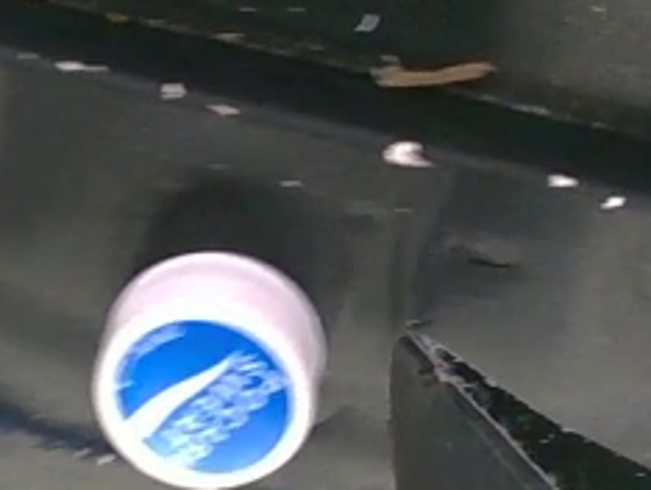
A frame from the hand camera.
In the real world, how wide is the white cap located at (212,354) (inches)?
1.1 in
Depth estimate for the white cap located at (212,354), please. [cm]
14.1 cm
